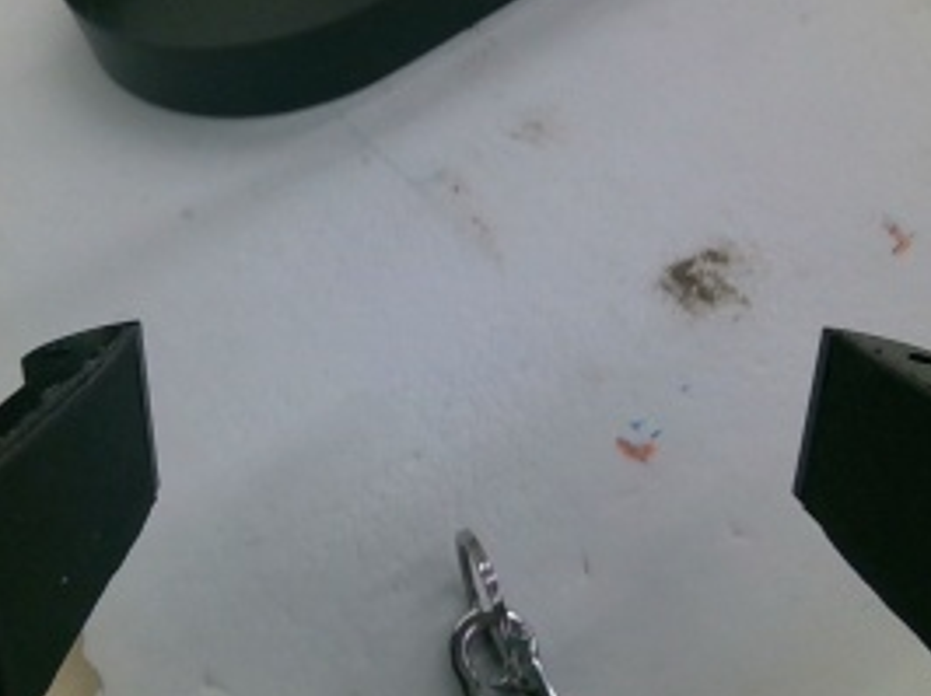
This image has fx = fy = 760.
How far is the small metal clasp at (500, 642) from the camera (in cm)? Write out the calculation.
Physical size ≈ 1.8 cm
Edges: (453, 662), (531, 630)
Size in pixels = √((531 - 453)² + (662 - 630)²) = 84 px
Depth = focal length × physical size / size in pixels = 760 × 1.8 / 84 = 16.3 cm
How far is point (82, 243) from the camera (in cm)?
23.9
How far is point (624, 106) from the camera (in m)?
0.245
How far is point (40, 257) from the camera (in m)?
0.238
